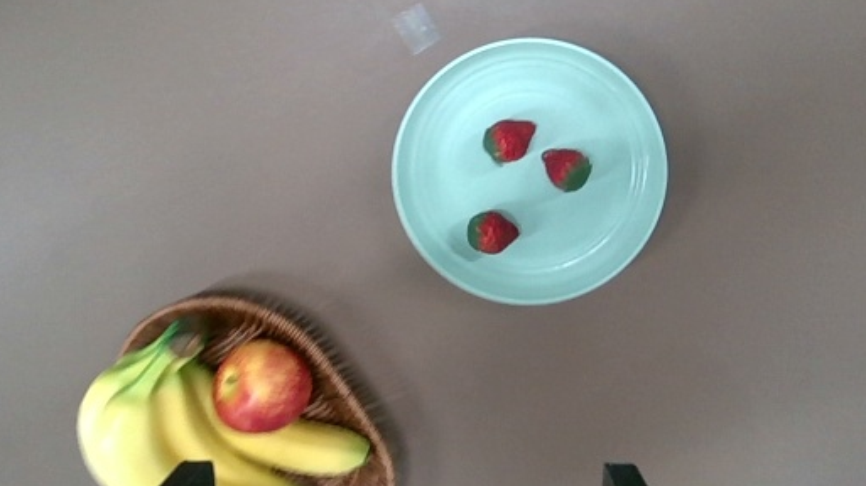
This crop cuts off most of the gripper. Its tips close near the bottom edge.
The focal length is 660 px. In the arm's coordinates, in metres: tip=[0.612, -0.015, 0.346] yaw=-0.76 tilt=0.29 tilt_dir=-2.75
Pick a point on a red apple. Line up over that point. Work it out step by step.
Red apple: at (260, 383)
Spot straight below the gripper: (490, 159)
Error right in the image ≈ -0.174 m
Error up in the image ≈ -0.164 m
Image right, in the arm's axes = (cos(yaw), sin(yaw)) = (cos(-0.76), sin(-0.76)) = (0.725, -0.689)
Image up, in the arm's axes = (-sin(yaw), cos(yaw)) = (0.689, 0.725)
Move = error right × image right + error up × image up = -0.174 × (0.725, -0.689) + (-0.164) × (0.689, 0.725) = (-0.239, 0.001) m
Goal = tip + move = (0.612, -0.015) + (-0.239, 0.001) = (0.373, -0.014) m
Distance to move = √((-0.239)² + 0.001²) = 0.239 m
Lined up to begin with (within 0.02 m)? 0.239 ≥ 0.02, so no
